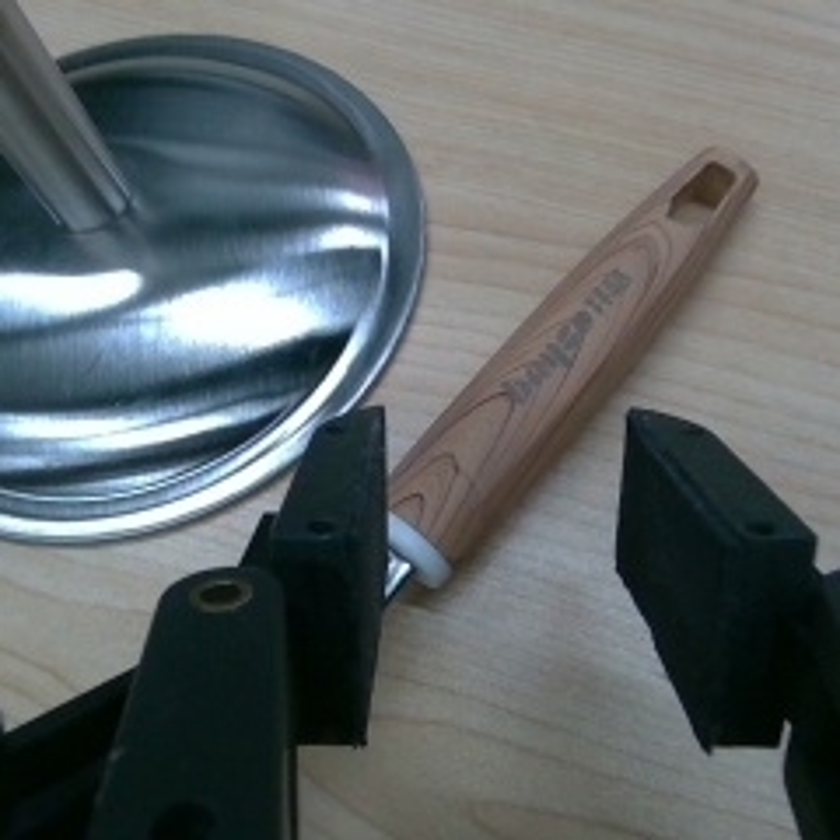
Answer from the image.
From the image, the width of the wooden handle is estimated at two centimetres.
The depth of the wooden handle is fourteen centimetres.
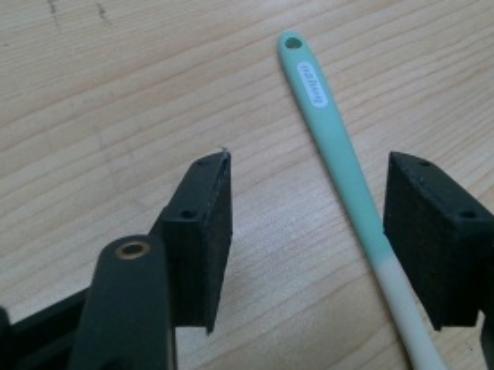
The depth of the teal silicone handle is seventeen centimetres.
